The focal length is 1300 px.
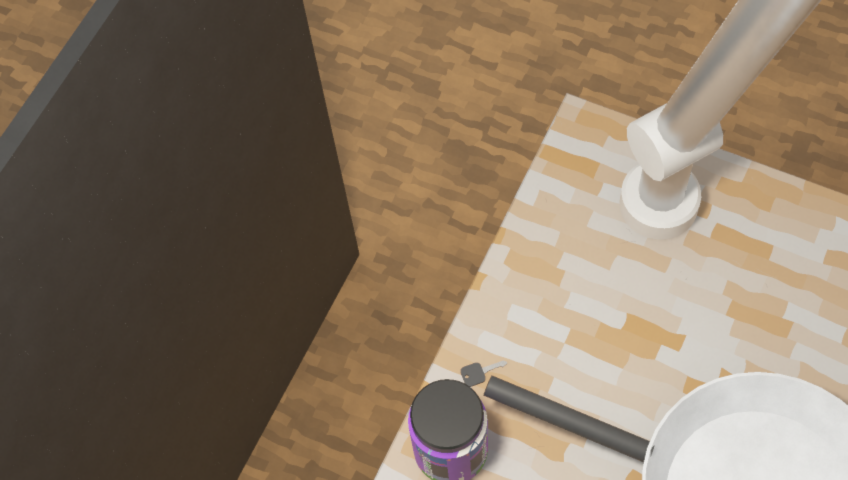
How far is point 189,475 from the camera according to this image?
1873 millimetres

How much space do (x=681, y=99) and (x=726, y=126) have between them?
120.0cm

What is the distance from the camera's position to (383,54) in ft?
8.012

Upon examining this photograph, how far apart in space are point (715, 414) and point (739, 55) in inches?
16.64

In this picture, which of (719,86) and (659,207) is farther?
(659,207)

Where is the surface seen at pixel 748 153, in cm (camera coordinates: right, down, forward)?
(57.6, -15.3, 230.7)

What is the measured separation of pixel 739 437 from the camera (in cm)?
130.4

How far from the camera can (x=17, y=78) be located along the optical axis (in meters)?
2.462

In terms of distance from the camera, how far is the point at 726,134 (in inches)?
91.61

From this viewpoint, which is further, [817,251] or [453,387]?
[817,251]

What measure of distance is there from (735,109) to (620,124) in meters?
0.942

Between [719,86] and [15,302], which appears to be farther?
[15,302]

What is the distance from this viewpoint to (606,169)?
57.17 inches

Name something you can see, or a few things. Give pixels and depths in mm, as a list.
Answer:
- jar [448,430]: 1207 mm

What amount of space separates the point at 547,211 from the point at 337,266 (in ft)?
2.580

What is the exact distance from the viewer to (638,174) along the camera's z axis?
1407 mm

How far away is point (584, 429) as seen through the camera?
126.4 centimetres

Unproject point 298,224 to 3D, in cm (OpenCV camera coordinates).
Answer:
(-18.4, -2.3, 190.5)
